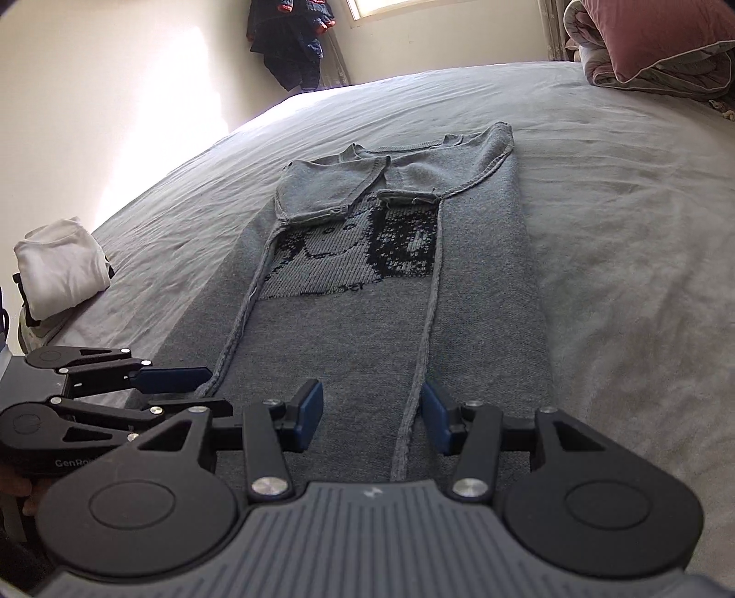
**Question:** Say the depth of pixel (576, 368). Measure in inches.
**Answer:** Approximately 5.6 inches

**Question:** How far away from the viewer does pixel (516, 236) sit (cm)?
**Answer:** Approximately 20.7 centimetres

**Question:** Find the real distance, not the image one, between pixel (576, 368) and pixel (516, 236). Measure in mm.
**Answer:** Approximately 99 millimetres

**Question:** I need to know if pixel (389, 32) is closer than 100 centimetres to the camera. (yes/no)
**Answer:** No

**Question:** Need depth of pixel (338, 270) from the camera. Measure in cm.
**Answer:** Approximately 26.1 centimetres

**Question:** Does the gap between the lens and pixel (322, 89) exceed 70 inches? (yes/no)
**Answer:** Yes

